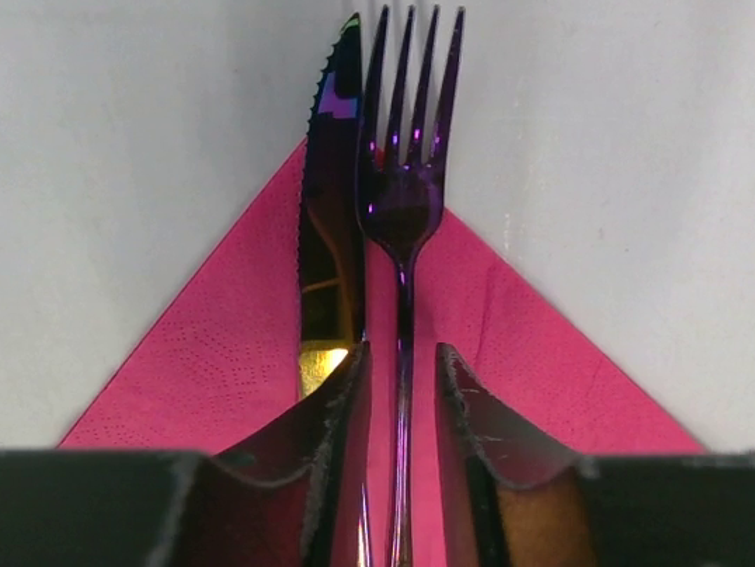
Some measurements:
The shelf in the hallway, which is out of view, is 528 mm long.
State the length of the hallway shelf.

The hallway shelf is 528 mm long.

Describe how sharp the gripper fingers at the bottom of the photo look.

The gripper fingers look dark and somewhat blurry.

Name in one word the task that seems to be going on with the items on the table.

Tablesetting

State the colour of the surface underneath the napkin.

The surface is a pale greyish white.

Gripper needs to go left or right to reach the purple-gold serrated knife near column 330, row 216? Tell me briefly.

Going by the photo, left.

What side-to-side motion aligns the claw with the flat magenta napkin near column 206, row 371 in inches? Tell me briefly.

That's 2.3 in left.

